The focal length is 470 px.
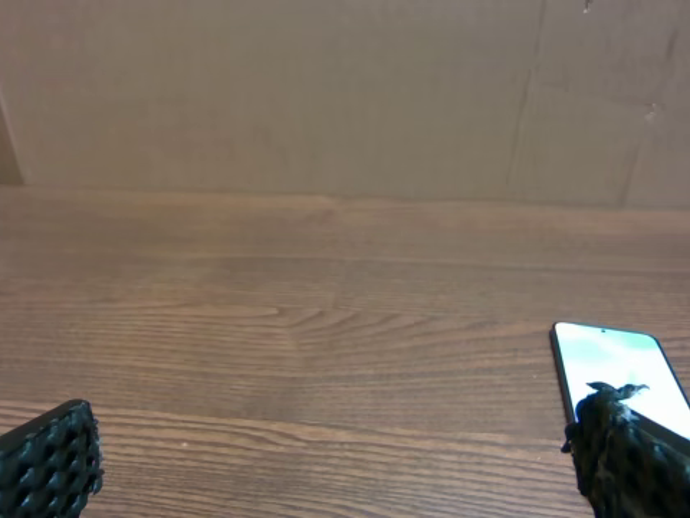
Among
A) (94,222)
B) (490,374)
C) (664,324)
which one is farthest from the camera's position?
(94,222)

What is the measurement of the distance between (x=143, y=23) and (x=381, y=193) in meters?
0.35

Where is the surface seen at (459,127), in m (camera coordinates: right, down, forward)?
(0.138, -0.160, 0.576)

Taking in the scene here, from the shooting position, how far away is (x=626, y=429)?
83mm

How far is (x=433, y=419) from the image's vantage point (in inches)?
12.10

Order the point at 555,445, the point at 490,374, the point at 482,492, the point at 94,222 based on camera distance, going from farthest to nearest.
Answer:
the point at 94,222 → the point at 490,374 → the point at 555,445 → the point at 482,492

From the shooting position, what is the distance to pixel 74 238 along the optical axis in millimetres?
515

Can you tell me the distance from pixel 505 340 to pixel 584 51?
358 millimetres

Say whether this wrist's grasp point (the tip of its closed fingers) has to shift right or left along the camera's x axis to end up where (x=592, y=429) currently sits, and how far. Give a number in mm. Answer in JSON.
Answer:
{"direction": "right", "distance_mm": 53}

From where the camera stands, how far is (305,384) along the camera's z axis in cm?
33.1

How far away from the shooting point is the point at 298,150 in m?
0.60

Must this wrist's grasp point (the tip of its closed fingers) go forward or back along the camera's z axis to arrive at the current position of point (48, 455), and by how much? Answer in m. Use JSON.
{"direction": "back", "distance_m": 0.022}

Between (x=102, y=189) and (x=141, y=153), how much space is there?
0.08 meters

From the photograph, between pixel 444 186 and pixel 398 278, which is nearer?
pixel 398 278

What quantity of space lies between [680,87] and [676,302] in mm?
273

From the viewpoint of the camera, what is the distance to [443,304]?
1.370 ft

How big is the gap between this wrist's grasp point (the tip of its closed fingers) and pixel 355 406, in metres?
0.23

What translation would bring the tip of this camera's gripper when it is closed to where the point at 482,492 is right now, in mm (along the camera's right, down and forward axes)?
(82, 97, 168)

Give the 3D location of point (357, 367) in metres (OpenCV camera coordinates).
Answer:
(0.009, 0.080, 0.347)

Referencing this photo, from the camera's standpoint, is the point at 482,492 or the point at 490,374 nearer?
the point at 482,492

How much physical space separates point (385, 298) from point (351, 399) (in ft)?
0.41

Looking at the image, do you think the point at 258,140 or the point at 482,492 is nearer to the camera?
the point at 482,492

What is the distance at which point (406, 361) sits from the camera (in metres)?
0.35

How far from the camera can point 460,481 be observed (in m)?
0.27

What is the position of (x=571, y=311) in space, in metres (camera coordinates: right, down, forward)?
(0.195, 0.045, 0.412)

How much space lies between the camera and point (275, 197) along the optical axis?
0.62 meters

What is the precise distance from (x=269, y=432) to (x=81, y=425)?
22.5 cm
